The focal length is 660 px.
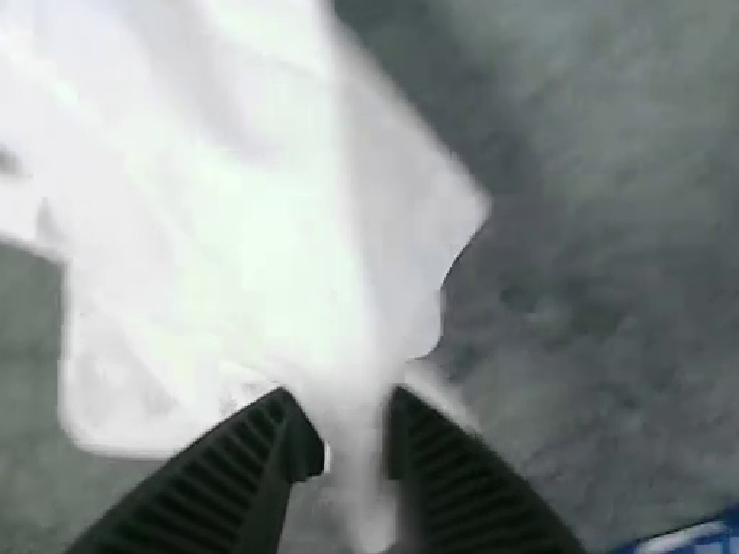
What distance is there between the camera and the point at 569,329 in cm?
23.3

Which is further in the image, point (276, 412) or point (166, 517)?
point (276, 412)

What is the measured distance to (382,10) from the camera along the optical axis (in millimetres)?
191

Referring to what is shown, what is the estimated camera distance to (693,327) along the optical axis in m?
0.24

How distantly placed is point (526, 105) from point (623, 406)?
0.12m

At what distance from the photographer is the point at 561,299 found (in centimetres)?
22.9

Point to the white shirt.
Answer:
(230,219)

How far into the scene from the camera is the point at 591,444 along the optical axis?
25.2 centimetres

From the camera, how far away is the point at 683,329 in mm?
237

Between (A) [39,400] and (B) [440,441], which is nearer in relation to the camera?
(B) [440,441]

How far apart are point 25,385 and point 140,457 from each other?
47 mm

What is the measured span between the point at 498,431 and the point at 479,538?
0.536 ft

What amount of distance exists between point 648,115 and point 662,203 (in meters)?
0.03

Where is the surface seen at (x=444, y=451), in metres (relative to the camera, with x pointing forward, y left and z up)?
(0.107, -0.012, -0.028)

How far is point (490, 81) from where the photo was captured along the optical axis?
20.1 cm

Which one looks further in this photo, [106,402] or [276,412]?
[106,402]

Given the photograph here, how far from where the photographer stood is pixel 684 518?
10.56 inches

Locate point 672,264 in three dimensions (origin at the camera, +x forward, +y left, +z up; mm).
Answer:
(228, -103, 4)
